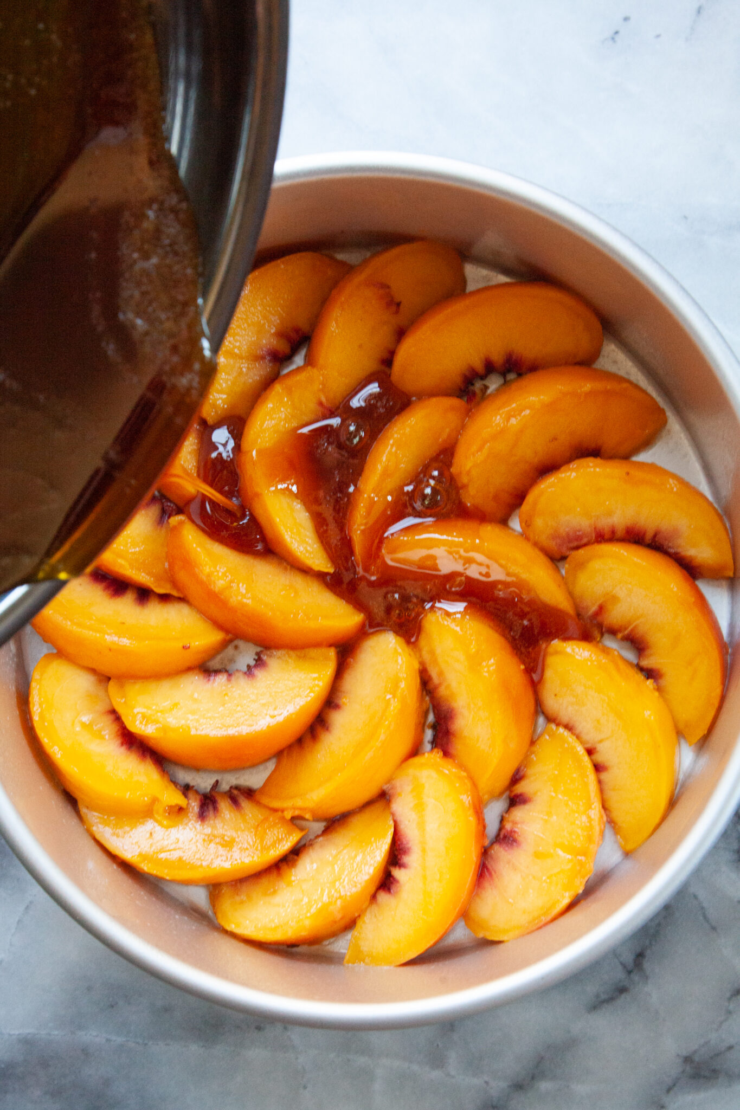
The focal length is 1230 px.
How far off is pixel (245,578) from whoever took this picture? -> Somewhere near 36.5cm.
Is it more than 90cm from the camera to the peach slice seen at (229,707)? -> No.
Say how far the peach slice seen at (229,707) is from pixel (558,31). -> Around 23.7cm.
